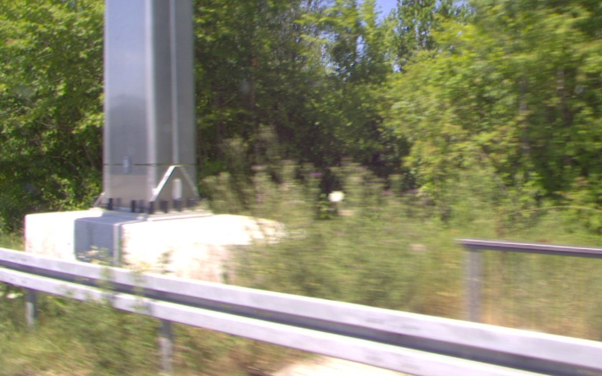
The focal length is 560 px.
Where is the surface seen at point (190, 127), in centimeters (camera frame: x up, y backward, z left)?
(81, -801, 151)

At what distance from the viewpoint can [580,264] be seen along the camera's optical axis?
17.6ft

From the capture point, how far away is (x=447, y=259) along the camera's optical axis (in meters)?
5.67

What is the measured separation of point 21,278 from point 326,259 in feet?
9.38

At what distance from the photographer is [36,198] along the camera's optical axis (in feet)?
43.4

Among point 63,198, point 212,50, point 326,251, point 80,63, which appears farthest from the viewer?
point 63,198

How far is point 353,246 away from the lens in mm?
4512

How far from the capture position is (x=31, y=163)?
42.9 ft

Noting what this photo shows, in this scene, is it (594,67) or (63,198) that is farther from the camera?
(63,198)

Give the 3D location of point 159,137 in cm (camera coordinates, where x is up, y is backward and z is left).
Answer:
(64, -766, 184)

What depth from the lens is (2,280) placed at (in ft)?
18.7

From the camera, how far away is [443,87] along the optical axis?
32.8ft

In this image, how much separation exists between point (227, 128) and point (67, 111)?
320cm

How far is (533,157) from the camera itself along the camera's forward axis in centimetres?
860

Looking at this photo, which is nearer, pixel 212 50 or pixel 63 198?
pixel 212 50

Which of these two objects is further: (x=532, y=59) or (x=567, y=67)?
(x=567, y=67)

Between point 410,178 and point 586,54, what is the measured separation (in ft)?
17.3

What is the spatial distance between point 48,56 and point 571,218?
9993 millimetres

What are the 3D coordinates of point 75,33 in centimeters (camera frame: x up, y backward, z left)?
(272, -1069, 406)

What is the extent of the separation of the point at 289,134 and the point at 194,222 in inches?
241

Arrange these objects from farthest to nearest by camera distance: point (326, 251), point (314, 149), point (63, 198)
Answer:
point (314, 149)
point (63, 198)
point (326, 251)

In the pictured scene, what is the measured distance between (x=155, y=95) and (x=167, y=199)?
4.36 feet

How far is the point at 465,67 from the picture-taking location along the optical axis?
1009cm
